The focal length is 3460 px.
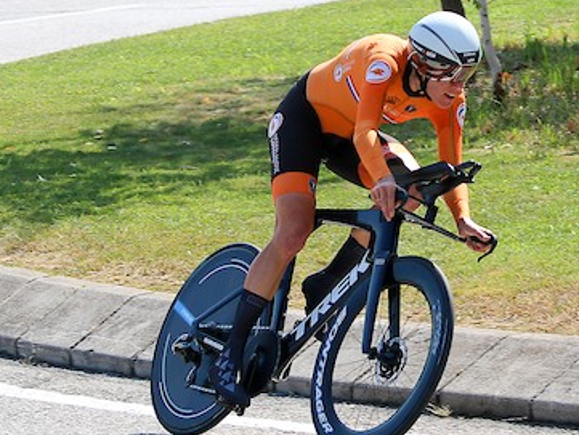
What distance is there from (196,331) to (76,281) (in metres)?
3.72

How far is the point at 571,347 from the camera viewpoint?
15011mm

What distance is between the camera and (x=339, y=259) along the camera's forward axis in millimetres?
14327

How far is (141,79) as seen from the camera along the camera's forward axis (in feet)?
105

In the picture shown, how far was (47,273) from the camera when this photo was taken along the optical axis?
19139mm

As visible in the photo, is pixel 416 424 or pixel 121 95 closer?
pixel 416 424

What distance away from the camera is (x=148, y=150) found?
25.8m

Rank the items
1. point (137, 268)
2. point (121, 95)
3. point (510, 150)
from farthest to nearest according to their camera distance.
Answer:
1. point (121, 95)
2. point (510, 150)
3. point (137, 268)

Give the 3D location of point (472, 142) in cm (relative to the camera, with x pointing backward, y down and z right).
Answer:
(-2485, -54, 132)

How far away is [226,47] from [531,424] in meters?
21.2

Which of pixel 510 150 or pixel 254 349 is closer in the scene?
pixel 254 349

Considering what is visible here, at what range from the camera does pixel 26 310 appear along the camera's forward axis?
1800 cm

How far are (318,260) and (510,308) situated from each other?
2465 millimetres

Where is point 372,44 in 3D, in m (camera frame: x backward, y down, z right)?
(-13.54, -0.68, 0.33)

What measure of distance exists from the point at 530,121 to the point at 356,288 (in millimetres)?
12054

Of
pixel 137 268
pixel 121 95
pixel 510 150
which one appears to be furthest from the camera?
pixel 121 95

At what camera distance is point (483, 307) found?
16.8 m

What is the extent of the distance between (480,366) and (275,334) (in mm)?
1216

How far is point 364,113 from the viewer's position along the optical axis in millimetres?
13145

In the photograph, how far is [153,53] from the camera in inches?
1394

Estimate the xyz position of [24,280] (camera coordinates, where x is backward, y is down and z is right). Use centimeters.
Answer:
(-1875, 34, -143)

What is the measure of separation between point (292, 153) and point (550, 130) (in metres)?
10.8

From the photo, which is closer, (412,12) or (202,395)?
(202,395)
